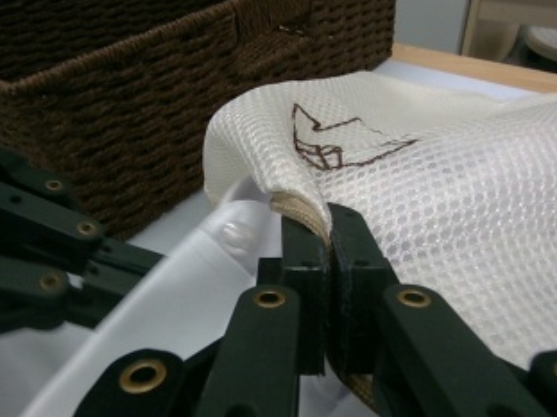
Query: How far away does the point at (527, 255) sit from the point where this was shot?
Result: roughly 5.0 inches
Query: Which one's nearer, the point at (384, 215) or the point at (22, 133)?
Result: the point at (384, 215)
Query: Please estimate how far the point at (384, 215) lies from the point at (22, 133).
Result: roughly 8.2 inches
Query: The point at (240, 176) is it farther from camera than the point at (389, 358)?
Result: yes
